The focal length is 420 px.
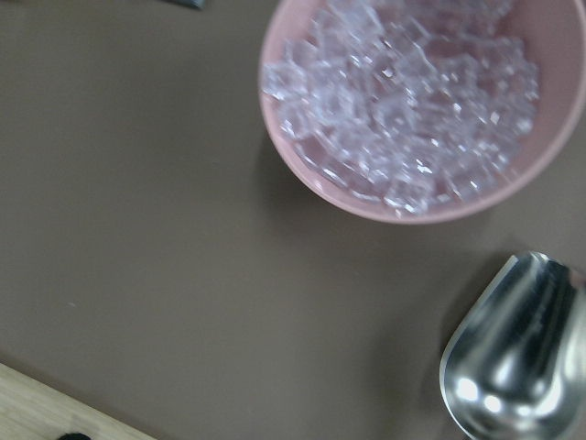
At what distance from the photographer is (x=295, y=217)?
393mm

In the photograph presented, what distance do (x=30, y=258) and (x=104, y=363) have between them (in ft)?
0.47

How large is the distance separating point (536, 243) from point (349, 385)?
0.20 meters

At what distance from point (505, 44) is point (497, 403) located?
10.98 inches

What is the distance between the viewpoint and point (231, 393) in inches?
15.63

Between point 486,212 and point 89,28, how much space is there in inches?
17.64

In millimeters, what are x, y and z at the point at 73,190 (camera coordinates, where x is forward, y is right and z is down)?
(452, -236, -30)

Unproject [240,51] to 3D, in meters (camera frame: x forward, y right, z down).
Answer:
(0.416, -0.053, -0.164)

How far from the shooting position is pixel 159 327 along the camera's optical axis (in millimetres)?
419

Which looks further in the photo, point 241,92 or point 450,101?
point 241,92

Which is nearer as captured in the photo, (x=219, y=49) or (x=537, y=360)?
(x=537, y=360)

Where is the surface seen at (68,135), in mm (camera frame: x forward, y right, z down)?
(458, -245, -90)

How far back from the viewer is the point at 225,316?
1.322 ft

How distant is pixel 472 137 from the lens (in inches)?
13.17

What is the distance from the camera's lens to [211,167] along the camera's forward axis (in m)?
0.42

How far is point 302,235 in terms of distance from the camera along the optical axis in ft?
1.28

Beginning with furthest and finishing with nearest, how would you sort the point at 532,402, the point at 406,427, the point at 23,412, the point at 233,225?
the point at 23,412
the point at 233,225
the point at 406,427
the point at 532,402

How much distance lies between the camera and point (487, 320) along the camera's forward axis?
13.37 inches

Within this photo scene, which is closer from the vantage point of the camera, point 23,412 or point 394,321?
point 394,321

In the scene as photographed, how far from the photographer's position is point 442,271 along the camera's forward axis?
1.175 ft

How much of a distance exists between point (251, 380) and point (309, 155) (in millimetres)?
216

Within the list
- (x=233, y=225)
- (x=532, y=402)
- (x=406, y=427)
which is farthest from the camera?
(x=233, y=225)

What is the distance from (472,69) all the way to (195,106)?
0.26m
